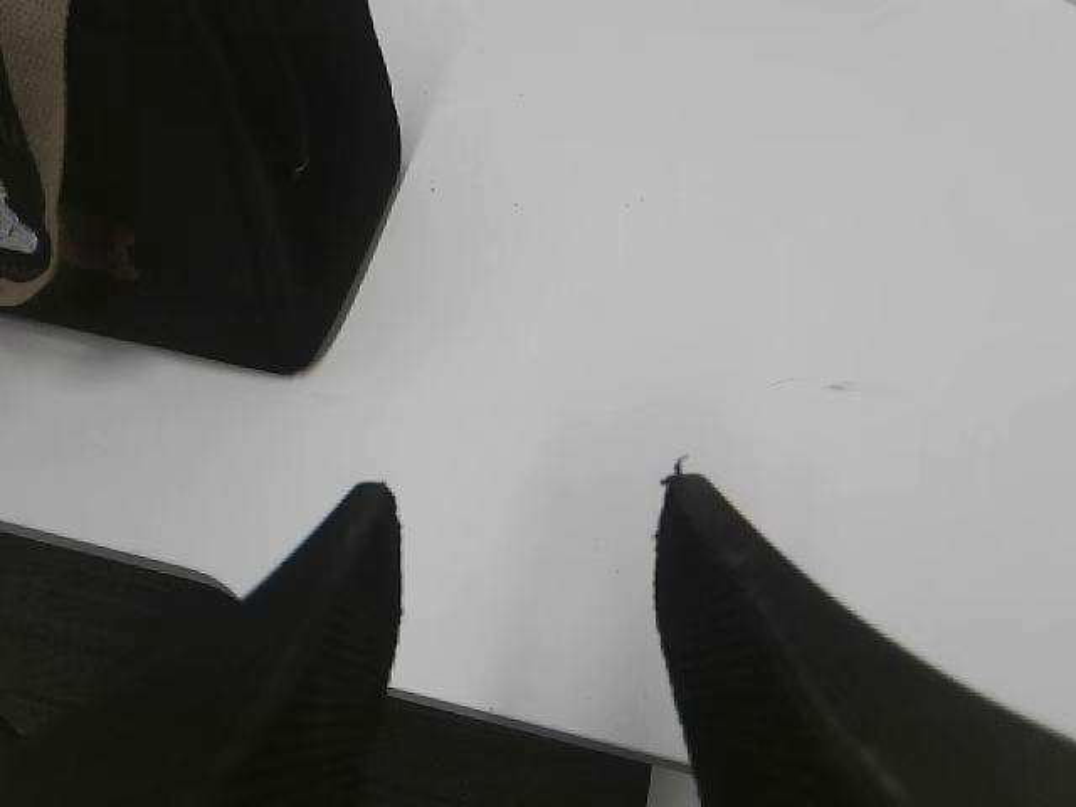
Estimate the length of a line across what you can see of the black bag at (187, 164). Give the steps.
Actual span: about 15.1 cm
Endpoints: (67, 144), (389, 198)
Apparent span = sqrt((389 - 67)^2 + (198 - 144)^2) = 326 px
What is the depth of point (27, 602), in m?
1.160
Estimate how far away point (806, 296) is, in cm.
41.8
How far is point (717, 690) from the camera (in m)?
0.093
